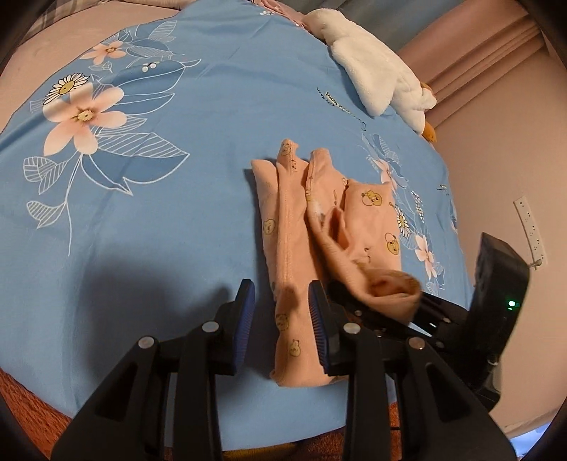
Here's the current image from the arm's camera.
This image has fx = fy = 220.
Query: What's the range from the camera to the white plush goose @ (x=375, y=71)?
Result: Somewhere near 46.3 centimetres.
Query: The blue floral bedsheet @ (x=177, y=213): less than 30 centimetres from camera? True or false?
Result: True.
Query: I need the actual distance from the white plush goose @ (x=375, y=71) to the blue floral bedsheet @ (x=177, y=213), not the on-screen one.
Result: Looks like 64.9 centimetres.
